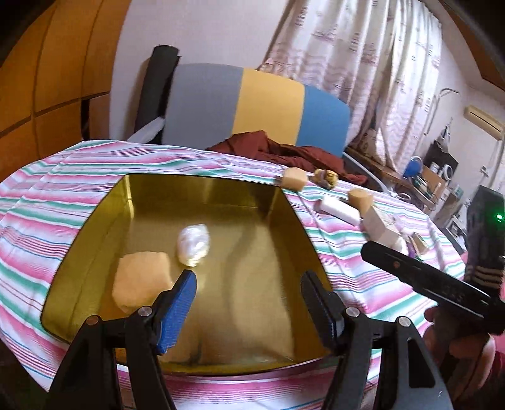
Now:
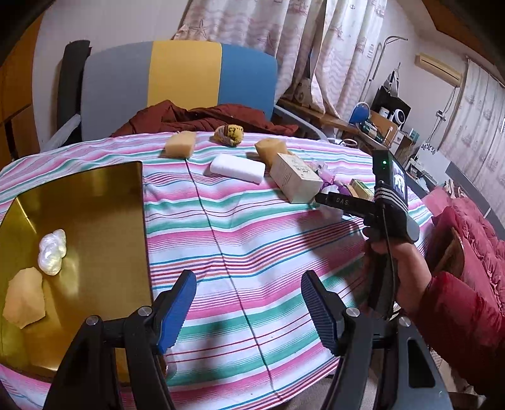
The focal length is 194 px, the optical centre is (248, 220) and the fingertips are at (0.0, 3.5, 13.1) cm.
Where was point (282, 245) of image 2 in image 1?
[376, 274]
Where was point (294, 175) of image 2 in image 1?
[381, 225]
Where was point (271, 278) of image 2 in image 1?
[372, 295]
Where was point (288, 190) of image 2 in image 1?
[373, 234]
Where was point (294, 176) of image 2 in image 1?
[380, 226]
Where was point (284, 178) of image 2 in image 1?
[373, 225]
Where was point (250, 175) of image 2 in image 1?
[350, 218]
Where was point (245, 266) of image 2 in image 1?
[355, 285]
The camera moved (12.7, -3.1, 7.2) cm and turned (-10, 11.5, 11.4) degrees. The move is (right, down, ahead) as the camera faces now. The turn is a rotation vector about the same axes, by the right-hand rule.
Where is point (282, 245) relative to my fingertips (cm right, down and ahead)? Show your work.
In image 1: (376, 274)
Lens distortion: too large to triangulate
Depth by eye ~ 25.0 cm
Right of the camera = (x - centre x) * depth / focal length = (282 - 248) * 25.0 / 194 = 4.4 cm
Down from the camera = (y - centre y) * depth / focal length = (245 - 220) * 25.0 / 194 = 3.2 cm
From the fingertips = (right, down, depth) - fingertips = (4.4, 3.2, 25.0) - (0.0, 3.5, 13.1) = (4.4, -0.3, 11.9) cm
Between the fingers? no
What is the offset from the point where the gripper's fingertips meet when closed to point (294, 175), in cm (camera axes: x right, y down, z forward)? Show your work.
In image 1: (381, 225)
Lens distortion: too large to triangulate
Depth by eye ~ 30.9 cm
Right of the camera ~ 7.6 cm
Down from the camera ~ -7.4 cm
From the fingertips = (right, down, depth) - fingertips = (7.6, -7.4, 30.9) - (0.0, 3.5, 13.1) = (7.6, -10.9, 17.8) cm
Between the fingers? no
